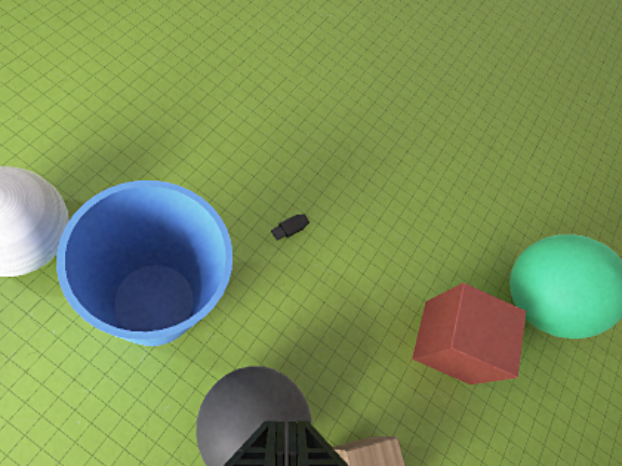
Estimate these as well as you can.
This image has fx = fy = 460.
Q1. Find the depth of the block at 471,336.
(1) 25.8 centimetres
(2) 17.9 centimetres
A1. 1

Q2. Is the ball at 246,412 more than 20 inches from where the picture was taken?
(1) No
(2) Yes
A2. 1

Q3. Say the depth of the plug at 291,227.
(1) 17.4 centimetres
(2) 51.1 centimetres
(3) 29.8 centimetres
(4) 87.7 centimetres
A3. 3

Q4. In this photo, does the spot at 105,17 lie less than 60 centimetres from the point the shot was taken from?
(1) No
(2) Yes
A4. 2

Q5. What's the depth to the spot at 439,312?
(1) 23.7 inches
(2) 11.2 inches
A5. 2

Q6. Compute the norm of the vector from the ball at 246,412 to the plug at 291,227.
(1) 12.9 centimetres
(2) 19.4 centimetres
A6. 1

